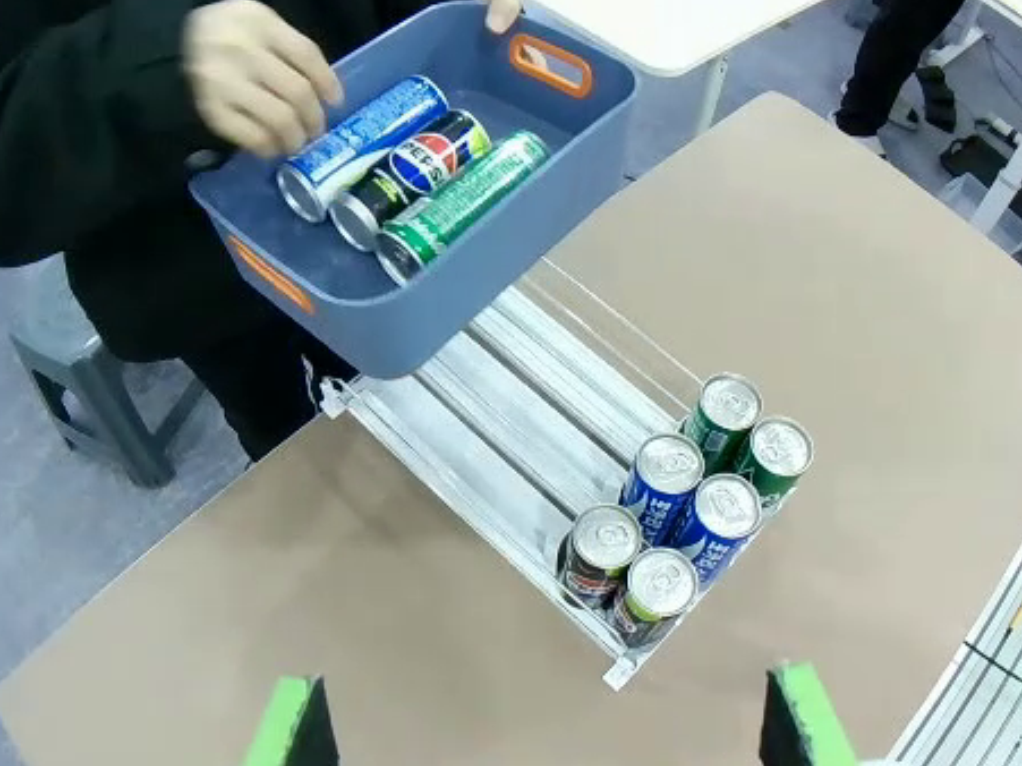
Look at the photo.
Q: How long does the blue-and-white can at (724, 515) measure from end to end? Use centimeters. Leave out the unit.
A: 7
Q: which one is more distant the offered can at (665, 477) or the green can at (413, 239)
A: offered can
